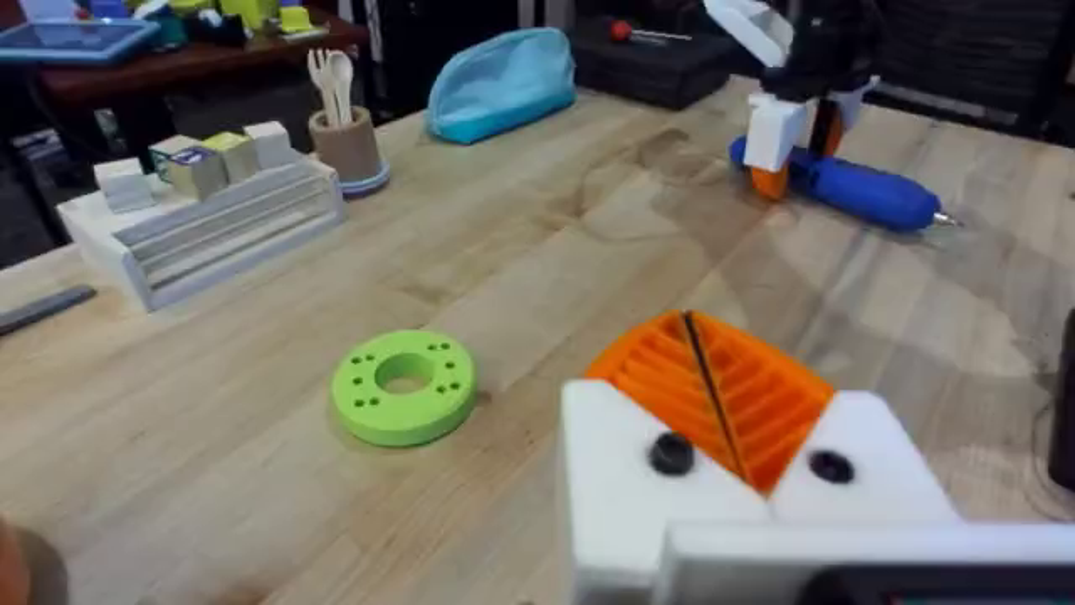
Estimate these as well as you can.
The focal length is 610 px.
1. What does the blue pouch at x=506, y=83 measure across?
9.8 cm
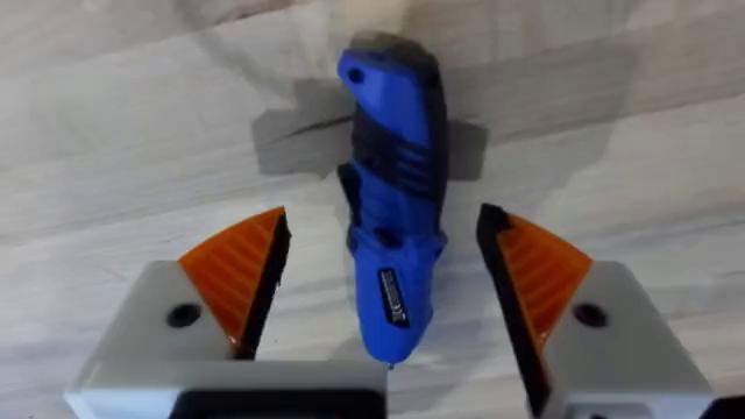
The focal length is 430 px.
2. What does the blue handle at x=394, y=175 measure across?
4.7 cm
